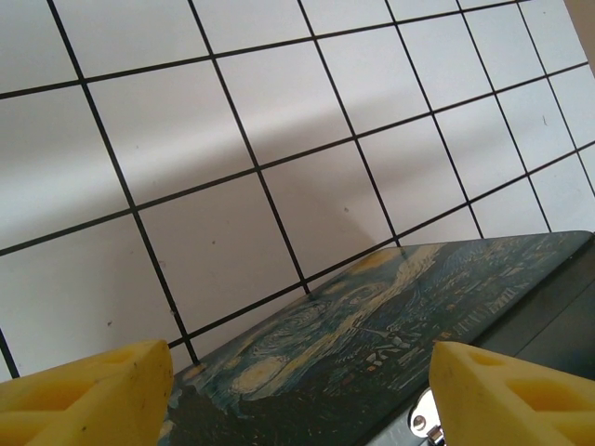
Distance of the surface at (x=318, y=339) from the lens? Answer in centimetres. about 20 cm
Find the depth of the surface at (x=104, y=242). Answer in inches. about 10 in
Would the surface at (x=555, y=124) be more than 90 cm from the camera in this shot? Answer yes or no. no
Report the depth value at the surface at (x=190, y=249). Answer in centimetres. about 27 cm
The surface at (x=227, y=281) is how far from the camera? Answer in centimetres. about 28 cm
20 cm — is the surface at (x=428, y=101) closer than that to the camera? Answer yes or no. no
